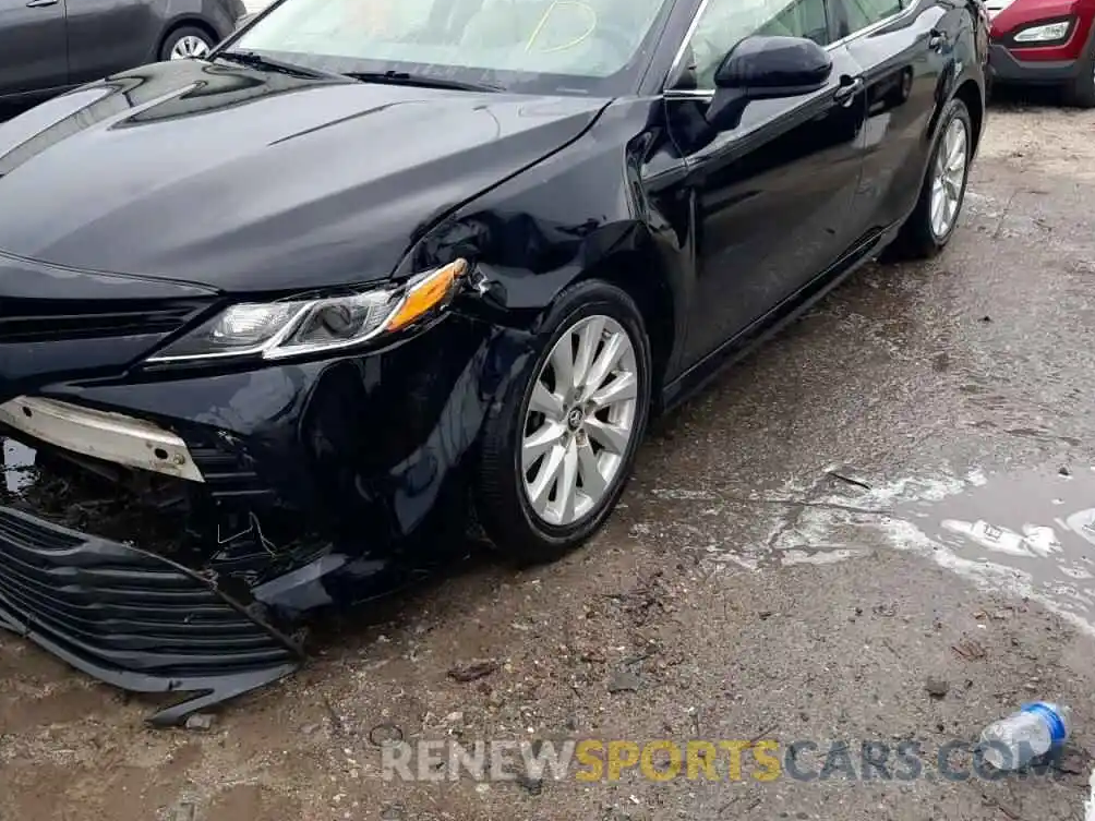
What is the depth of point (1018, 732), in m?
2.258
